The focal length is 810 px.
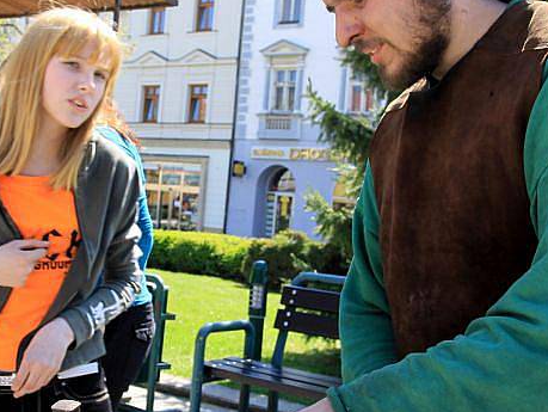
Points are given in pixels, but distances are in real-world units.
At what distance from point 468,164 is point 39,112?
4.59 ft

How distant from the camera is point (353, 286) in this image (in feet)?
5.42

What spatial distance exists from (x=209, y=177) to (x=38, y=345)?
27.1 metres

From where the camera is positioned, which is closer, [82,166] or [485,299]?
[485,299]

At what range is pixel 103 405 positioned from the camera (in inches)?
91.2

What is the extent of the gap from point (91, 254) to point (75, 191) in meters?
0.18

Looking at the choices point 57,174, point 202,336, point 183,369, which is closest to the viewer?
point 57,174

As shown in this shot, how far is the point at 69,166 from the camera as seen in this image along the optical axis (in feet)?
7.35

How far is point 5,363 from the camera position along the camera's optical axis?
2156 mm

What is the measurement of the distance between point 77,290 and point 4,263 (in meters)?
0.26

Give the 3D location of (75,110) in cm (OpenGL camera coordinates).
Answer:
(-55, 26, -222)

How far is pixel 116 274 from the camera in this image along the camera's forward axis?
247 cm

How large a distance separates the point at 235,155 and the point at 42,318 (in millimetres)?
26244

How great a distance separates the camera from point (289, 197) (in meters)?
27.6

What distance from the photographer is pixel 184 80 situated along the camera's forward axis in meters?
29.8

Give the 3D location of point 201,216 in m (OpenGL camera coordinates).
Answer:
(-2.61, -0.38, -28.88)

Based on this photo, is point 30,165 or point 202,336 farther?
point 202,336

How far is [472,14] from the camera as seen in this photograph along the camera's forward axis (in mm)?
1356

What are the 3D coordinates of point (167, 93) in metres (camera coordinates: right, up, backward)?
(-3.97, 4.18, -30.17)

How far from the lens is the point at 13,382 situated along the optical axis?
2.10 metres

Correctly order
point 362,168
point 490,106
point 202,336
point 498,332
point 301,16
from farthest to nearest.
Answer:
point 301,16 → point 362,168 → point 202,336 → point 490,106 → point 498,332

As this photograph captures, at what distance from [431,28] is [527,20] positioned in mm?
145

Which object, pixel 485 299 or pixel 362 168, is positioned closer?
pixel 485 299
